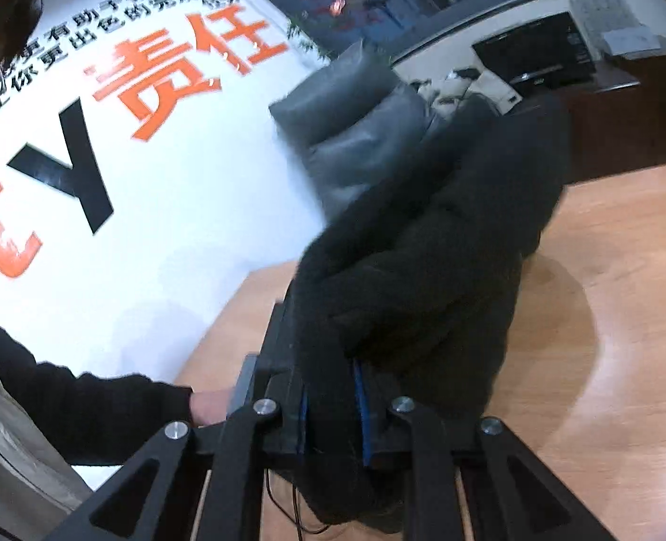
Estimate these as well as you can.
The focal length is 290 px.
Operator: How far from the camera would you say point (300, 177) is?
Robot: 1.309 m
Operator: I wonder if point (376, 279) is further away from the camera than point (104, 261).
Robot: no
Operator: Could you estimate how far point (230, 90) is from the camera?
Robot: 1.124 m
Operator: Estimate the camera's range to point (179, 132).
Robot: 0.972 m
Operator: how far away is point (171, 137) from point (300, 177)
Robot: 0.607 m
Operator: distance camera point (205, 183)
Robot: 1.030 m
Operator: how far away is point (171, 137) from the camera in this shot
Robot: 0.951 m
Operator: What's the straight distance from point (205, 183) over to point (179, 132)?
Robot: 0.258 m
